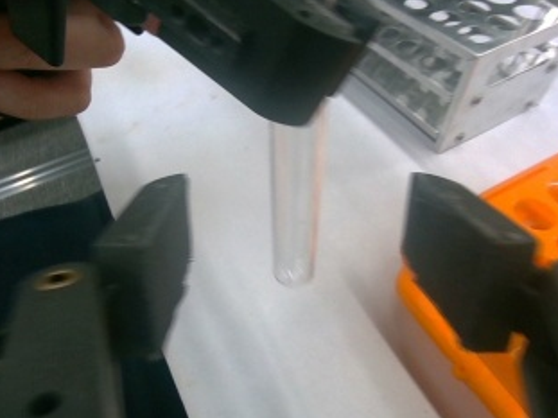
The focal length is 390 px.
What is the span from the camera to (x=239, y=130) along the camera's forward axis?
0.294 m

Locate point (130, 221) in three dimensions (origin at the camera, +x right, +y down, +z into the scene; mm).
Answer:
(-31, 3, 79)

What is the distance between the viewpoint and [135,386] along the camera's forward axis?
184 mm

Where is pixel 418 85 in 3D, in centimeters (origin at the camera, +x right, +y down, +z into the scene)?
(9.6, -8.5, 26.8)

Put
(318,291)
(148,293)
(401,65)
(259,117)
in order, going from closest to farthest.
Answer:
(148,293)
(318,291)
(401,65)
(259,117)

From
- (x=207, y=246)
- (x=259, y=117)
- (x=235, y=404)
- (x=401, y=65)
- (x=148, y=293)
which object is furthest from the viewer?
(x=259, y=117)

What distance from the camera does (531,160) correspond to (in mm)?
265

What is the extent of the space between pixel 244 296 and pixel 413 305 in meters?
0.086

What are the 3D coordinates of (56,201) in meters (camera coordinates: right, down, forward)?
(-0.629, -0.020, 1.085)

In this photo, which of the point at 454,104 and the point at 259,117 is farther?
the point at 259,117

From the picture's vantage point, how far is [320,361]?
18.9cm

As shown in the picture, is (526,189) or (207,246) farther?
(207,246)

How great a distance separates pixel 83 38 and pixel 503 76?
23.7 cm

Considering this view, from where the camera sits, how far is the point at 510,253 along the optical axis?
7.2cm

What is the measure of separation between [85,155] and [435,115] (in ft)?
3.821

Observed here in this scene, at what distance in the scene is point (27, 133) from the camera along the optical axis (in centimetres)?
124.7

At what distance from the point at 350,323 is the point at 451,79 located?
15.8 cm

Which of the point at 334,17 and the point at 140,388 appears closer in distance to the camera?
the point at 334,17

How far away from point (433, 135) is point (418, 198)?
0.196 m

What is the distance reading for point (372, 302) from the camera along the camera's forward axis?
20.7cm

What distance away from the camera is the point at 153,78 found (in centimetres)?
34.0

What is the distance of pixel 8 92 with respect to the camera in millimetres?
135

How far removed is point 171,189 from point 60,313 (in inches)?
1.58
